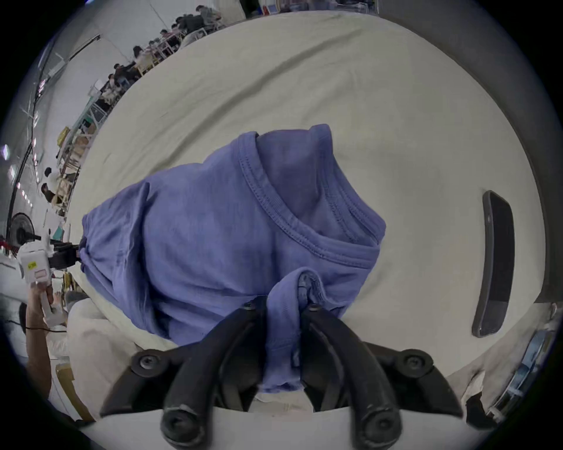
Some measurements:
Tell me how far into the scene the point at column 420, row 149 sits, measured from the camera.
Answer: 476 millimeters.
